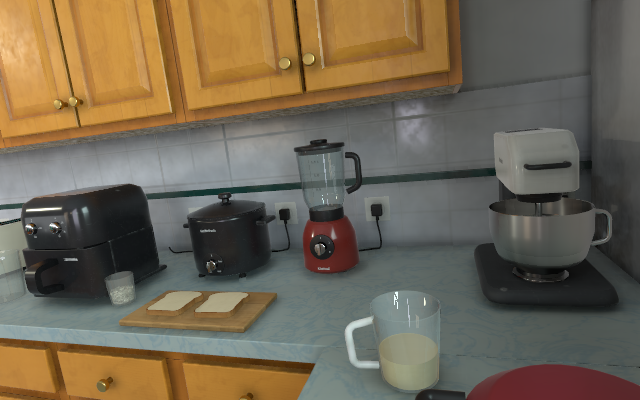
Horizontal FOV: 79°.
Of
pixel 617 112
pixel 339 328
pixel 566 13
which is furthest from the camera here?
pixel 566 13

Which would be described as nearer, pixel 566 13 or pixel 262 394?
pixel 262 394

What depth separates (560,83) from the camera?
1.065 meters

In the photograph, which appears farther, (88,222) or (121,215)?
(121,215)

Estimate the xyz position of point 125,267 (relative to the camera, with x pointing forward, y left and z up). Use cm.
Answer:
(113.9, 57.3, -19.9)

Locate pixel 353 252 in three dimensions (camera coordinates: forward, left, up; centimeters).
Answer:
(111.7, -9.7, -15.2)

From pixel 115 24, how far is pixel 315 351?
994mm

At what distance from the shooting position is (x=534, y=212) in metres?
0.933

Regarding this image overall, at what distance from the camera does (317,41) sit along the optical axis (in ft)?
2.955

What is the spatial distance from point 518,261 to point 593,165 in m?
0.481

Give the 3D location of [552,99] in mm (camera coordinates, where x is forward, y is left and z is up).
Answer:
(1078, -648, 280)

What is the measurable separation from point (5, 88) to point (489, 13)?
4.904 ft

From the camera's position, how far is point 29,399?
107.5cm

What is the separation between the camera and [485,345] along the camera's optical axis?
68.0 centimetres

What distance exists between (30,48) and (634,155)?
1617mm

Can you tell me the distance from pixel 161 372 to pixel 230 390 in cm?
18.0

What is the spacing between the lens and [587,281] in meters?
0.800

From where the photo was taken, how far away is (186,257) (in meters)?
1.448

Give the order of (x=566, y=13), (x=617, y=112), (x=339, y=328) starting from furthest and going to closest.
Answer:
(x=566, y=13) > (x=617, y=112) > (x=339, y=328)

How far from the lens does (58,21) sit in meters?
1.122

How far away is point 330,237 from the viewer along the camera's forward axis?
1083 millimetres

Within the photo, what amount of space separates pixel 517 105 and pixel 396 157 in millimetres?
371

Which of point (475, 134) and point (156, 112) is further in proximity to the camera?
point (475, 134)
